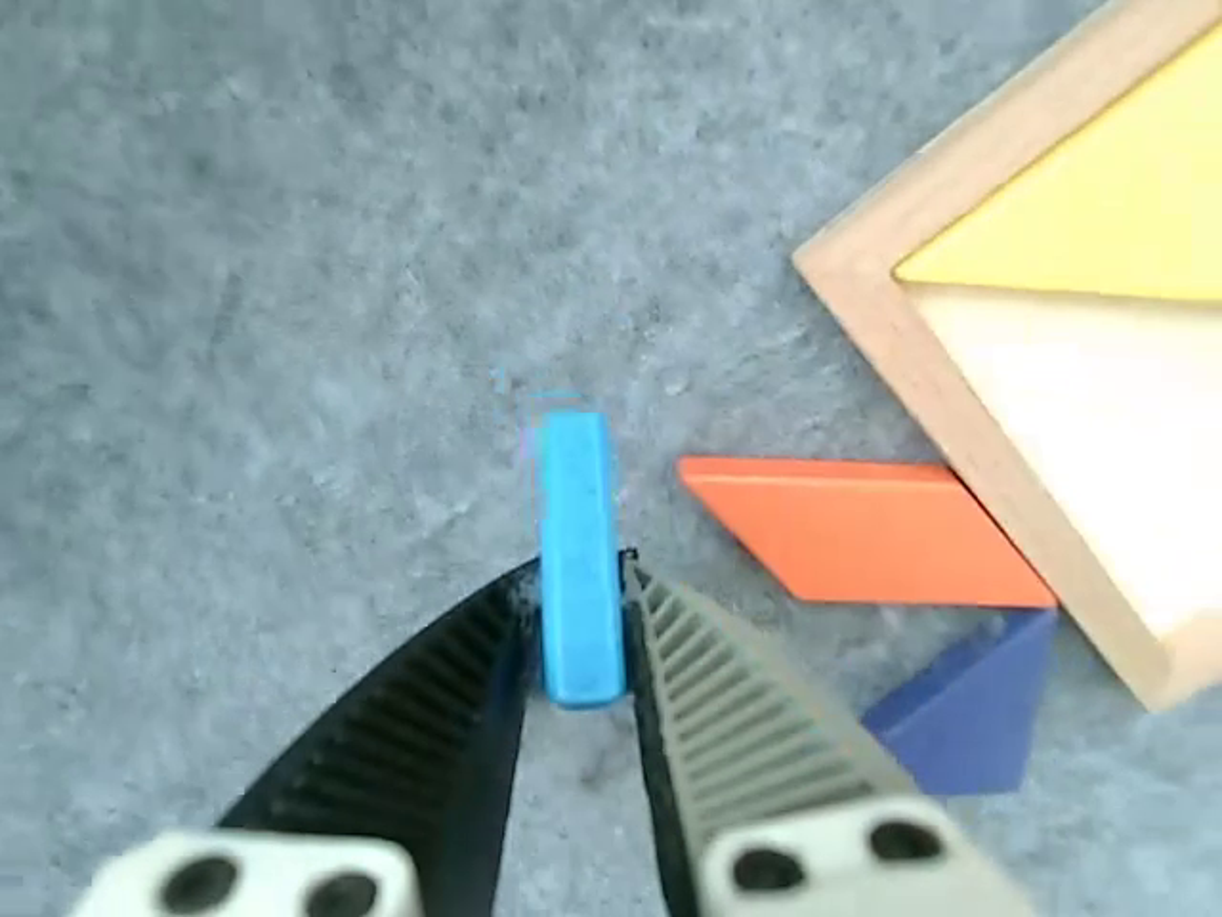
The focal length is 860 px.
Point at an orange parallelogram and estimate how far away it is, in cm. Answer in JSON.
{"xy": [842, 530], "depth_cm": 15.0}
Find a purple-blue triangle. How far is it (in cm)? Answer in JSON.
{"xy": [957, 725], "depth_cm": 17.0}
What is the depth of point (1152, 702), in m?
0.168
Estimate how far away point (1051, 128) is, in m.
0.122
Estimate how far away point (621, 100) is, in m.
0.129
